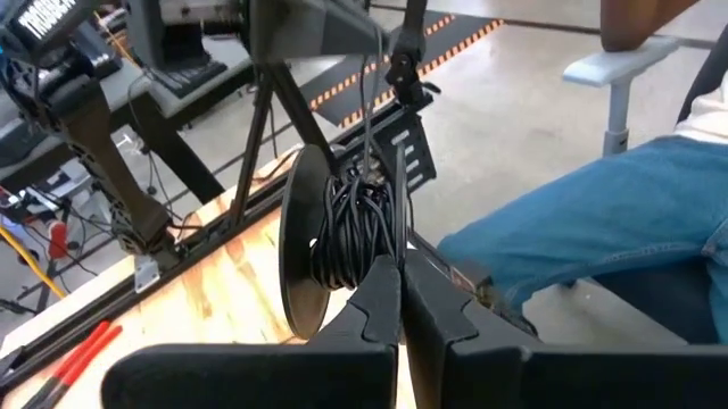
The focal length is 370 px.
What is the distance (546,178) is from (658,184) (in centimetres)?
98.2

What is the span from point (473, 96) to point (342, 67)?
1.384 metres

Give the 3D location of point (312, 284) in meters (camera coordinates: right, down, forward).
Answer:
(-0.020, 0.027, 0.133)

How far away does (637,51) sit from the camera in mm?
711

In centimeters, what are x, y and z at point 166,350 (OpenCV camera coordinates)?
(-1.9, 1.3, 3.4)

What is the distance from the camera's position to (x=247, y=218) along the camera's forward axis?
29.67 inches

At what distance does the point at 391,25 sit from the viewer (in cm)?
341.0

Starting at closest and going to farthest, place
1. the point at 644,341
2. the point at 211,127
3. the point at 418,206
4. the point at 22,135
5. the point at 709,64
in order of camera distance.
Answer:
the point at 709,64 < the point at 22,135 < the point at 644,341 < the point at 418,206 < the point at 211,127

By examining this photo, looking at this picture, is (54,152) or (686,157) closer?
(686,157)

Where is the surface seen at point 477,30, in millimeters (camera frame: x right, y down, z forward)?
(814, -1316, 2705)

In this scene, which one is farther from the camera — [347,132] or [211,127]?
[211,127]

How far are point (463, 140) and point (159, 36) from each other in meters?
1.845

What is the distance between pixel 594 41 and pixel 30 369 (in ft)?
8.859

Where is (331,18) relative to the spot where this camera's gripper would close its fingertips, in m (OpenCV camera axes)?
(-0.030, -0.126, 0.098)

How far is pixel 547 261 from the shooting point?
1.989ft

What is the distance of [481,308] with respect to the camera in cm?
7.1

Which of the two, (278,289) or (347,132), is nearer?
(278,289)

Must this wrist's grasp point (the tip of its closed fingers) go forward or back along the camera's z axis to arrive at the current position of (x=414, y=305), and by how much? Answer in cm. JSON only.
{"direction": "back", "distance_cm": 3.0}

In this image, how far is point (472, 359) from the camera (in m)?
0.052

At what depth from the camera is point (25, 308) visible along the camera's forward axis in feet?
7.584

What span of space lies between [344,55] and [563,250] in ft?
1.761

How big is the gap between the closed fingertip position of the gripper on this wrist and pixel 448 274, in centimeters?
41.9

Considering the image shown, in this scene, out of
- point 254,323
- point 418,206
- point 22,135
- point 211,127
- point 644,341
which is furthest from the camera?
point 211,127

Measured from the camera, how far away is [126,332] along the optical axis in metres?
0.668

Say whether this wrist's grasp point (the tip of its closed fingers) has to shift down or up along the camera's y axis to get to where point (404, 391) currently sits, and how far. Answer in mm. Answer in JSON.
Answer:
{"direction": "down", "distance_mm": 193}

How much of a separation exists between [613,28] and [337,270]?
0.820 meters

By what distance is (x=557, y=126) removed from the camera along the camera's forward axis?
1726 mm
